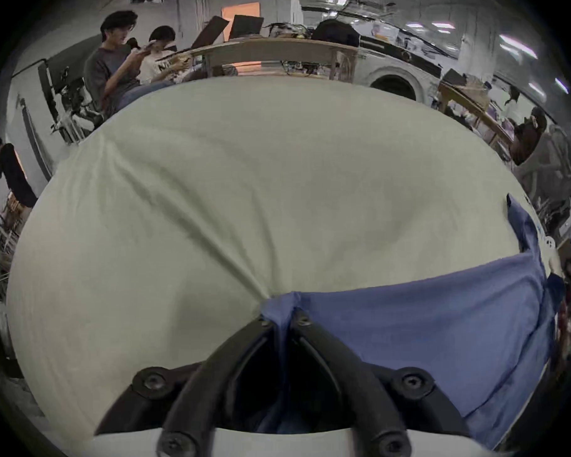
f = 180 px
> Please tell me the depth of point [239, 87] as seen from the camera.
Somewhere near 36.9 cm.
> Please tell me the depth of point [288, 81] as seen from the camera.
Somewhere near 42.2 cm.
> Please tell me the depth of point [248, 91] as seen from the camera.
Somewhere near 33.6 cm.
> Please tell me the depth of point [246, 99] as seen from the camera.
Somewhere near 29.7 cm.
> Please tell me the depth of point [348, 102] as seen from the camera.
Somewhere near 32.0 cm.
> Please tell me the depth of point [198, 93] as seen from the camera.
Somewhere near 36.3 cm.
